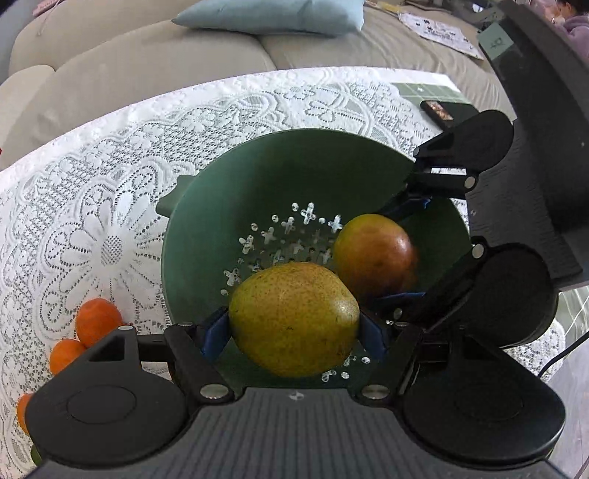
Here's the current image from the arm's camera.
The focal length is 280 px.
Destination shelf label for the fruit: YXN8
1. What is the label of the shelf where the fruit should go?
The fruit should go to the shelf labelled YXN8.
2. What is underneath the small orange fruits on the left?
A white lace tablecloth
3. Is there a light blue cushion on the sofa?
Yes, there is
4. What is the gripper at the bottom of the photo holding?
It is holding a rounded yellow-green fruit.
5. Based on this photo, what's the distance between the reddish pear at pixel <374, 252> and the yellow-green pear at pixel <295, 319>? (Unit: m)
0.081 metres
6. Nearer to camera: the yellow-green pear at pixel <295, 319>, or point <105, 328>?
the yellow-green pear at pixel <295, 319>
